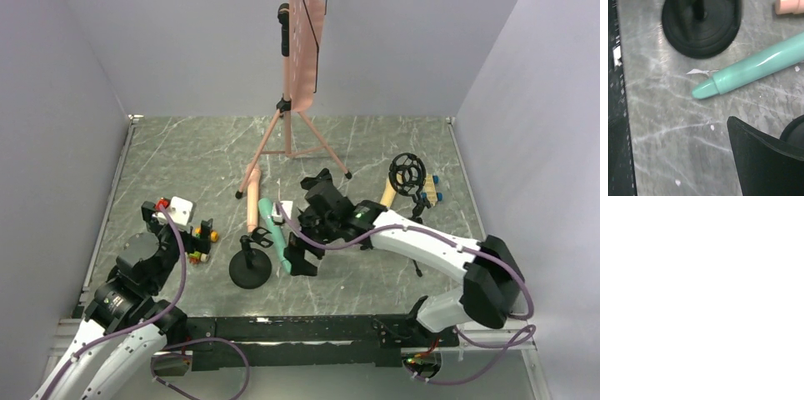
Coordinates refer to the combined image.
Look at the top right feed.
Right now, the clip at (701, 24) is 15 cm from the gripper tips.
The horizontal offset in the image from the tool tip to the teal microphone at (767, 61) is 11 cm to the right.
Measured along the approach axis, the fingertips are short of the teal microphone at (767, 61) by 9 cm.
